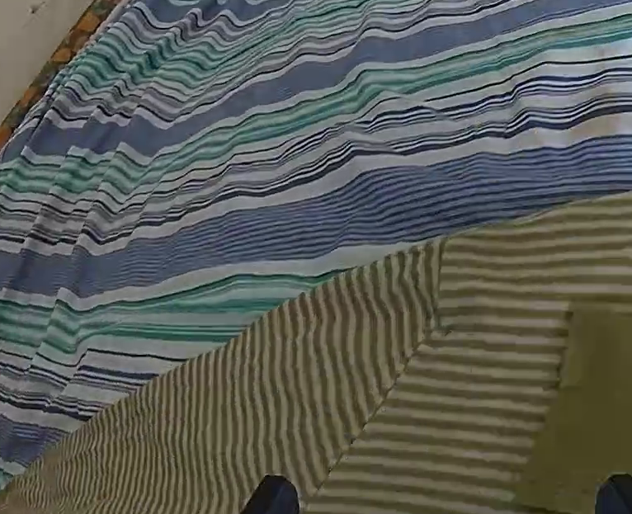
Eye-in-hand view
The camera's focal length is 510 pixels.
What's the z-distance of point (271, 144) from the camera? 42 centimeters
Is point (320, 443) located more distant from the camera compared to point (426, 109)? Yes or no? no
Does point (624, 436) lie beyond 9 centimeters of the camera? Yes or no? yes
Is distance camera to point (316, 12) smaller than 40 centimeters? Yes or no? no
What's the distance to point (238, 383) from the camera position? 26 centimeters
Guess how far point (290, 407) is from the lens. 23 centimeters
How far do you reckon point (238, 383) is from point (290, 407)? 5 centimeters
How far is point (271, 144) from point (316, 12)? 29 centimeters
